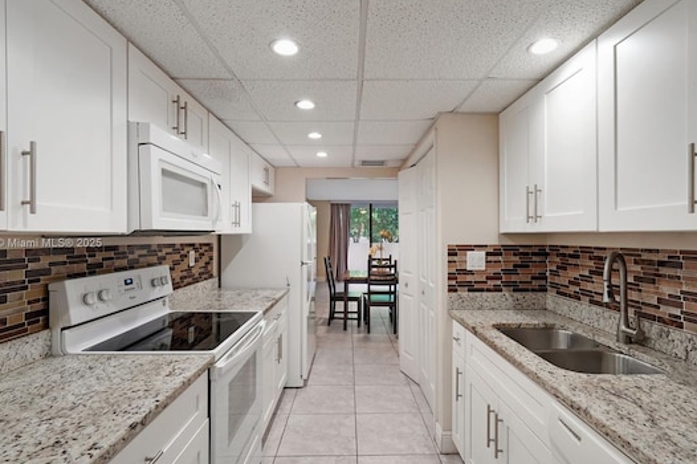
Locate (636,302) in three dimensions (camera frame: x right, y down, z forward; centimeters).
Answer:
(129, 32, 156)

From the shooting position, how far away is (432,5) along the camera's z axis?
4.14 ft

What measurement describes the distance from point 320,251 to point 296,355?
625 cm

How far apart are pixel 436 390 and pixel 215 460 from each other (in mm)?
1499

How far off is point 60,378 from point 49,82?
92cm

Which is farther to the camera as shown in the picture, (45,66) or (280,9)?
(280,9)

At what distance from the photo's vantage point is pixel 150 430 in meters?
1.00

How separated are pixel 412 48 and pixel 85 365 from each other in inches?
69.2

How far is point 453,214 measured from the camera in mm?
2291

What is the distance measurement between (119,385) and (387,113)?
1971mm

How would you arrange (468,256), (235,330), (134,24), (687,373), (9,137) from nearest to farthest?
(9,137) < (687,373) < (134,24) < (235,330) < (468,256)

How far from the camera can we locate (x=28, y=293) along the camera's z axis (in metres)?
1.34

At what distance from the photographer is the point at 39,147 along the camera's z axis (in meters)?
1.04

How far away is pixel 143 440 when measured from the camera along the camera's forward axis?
37.8 inches

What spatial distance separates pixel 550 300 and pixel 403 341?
1.63 meters

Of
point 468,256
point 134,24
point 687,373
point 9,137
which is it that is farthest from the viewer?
point 468,256

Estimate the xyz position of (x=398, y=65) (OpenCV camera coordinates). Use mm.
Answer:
(232, -763, 1678)

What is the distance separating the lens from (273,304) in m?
2.59

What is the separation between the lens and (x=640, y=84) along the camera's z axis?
121 centimetres

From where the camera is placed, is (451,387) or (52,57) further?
(451,387)

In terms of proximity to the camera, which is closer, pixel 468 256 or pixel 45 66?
pixel 45 66

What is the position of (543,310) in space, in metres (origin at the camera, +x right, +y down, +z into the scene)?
(1.25, 0.51, 2.25)

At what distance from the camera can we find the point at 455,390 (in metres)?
2.15
